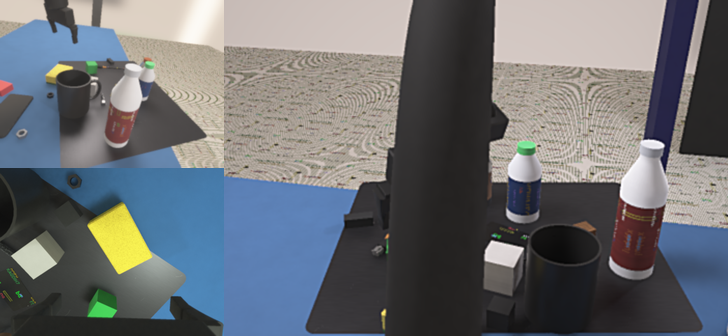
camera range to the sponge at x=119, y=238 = 27 centimetres
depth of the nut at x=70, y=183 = 26 centimetres
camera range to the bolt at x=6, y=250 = 30 centimetres
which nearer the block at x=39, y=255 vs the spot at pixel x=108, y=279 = the block at x=39, y=255
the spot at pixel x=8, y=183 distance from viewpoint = 17 centimetres
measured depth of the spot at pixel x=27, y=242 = 30 centimetres
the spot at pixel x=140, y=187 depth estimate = 27 centimetres
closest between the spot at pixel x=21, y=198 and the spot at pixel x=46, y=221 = the spot at pixel x=21, y=198
